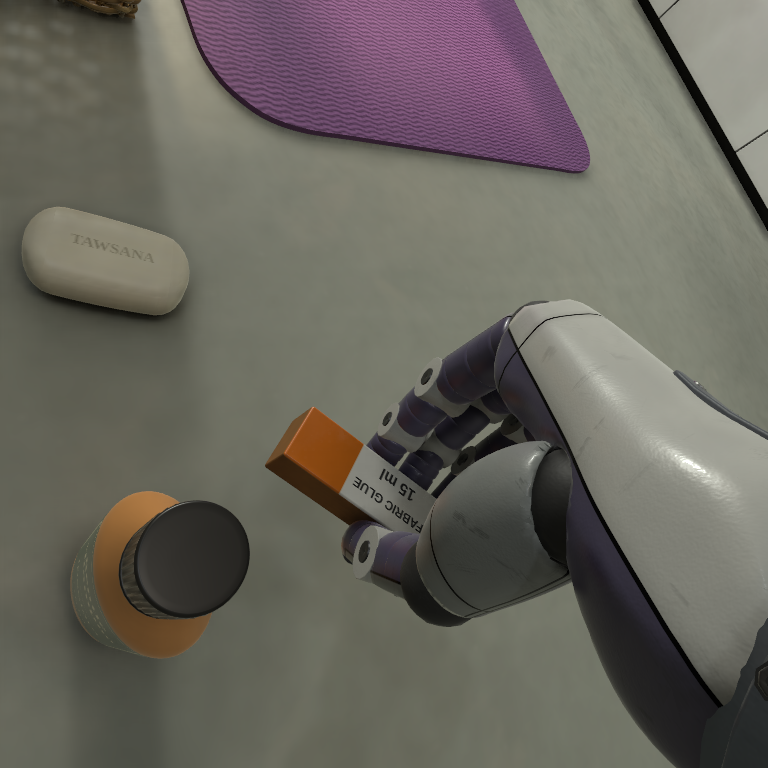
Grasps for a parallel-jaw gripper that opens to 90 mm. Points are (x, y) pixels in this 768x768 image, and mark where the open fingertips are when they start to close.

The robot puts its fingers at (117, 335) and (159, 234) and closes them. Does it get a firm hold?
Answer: Yes

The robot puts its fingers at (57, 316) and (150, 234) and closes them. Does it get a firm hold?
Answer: Yes

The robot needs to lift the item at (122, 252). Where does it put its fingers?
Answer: [[100, 331], [118, 219]]

